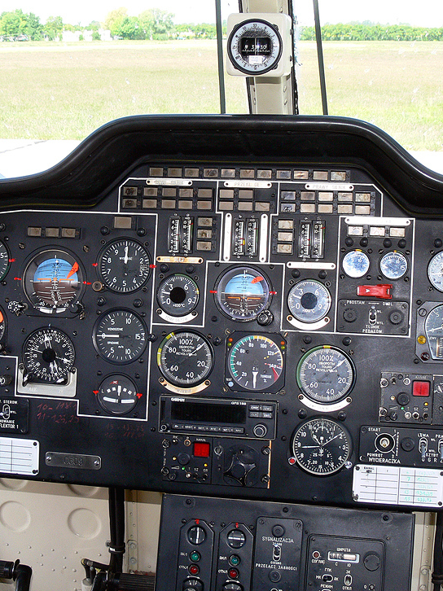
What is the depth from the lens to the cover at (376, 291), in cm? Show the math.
Opposite edges: (357, 291), (391, 291)
Physical span across the view ≈ 4.5 cm
Span in the image = 391 − 357 = 34 px
Focal length ≈ 850 px
Depth = focal length × physical span ÷ span in the image = 850 × 4.5 ÷ 34 = 112.5 cm
